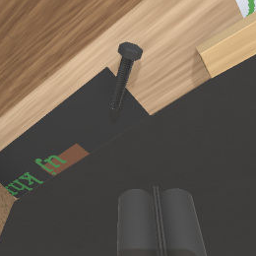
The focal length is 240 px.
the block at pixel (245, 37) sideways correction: Right by 5.3 centimeters.
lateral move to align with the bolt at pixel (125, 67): Left by 1.2 centimeters.
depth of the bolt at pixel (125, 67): 14.6 centimeters.
